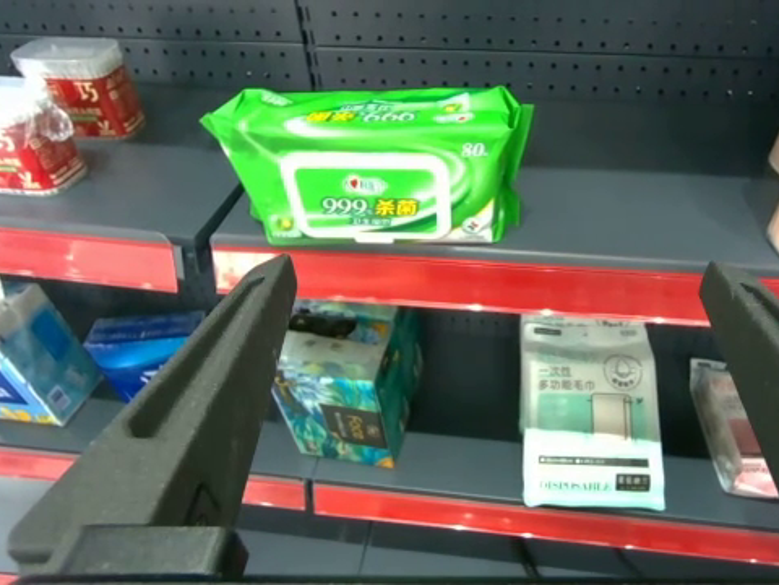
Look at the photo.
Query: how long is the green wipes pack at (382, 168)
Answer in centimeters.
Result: 19.4 cm.
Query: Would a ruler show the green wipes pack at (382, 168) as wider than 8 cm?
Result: Yes.
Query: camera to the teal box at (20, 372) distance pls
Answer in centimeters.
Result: 65.6 cm.
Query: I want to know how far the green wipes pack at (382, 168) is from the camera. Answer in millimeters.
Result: 347 mm.
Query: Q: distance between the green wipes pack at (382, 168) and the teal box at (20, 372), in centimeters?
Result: 60.4 cm.
